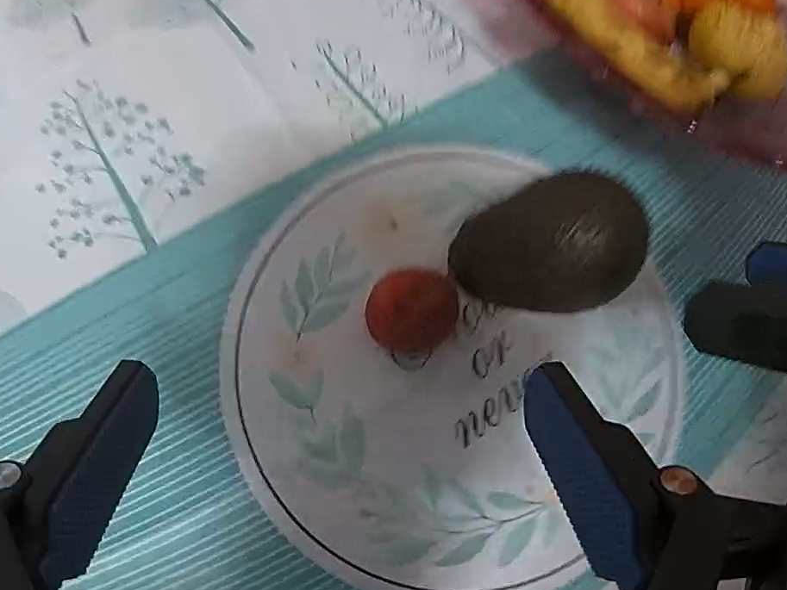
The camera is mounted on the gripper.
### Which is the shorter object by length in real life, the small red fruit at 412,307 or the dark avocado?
the small red fruit

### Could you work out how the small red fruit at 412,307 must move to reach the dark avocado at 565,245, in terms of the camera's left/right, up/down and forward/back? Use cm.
right: 5.5 centimetres; up: 2.2 centimetres; back: 1.0 centimetres

